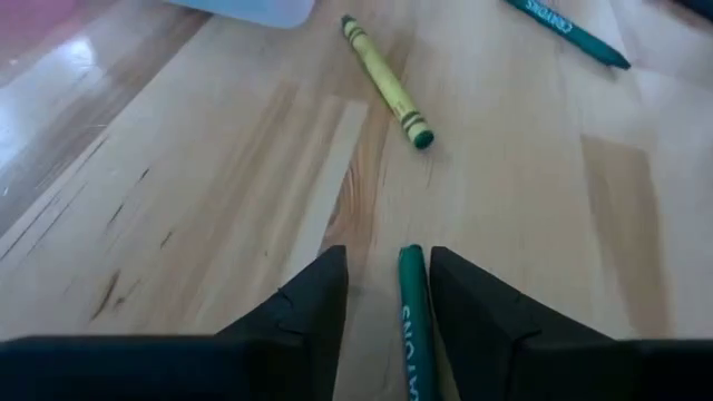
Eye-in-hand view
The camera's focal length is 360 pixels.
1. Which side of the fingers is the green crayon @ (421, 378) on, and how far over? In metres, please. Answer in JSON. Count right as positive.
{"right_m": 0.006}
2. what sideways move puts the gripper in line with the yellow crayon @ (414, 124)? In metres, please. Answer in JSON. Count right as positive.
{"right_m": 0.012}
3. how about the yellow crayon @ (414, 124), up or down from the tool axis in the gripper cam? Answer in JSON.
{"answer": "up"}
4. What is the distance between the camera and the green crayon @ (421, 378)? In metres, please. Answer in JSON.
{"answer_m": 0.094}
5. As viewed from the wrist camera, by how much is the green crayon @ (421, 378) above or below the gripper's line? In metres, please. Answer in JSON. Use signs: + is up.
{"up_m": -0.020}
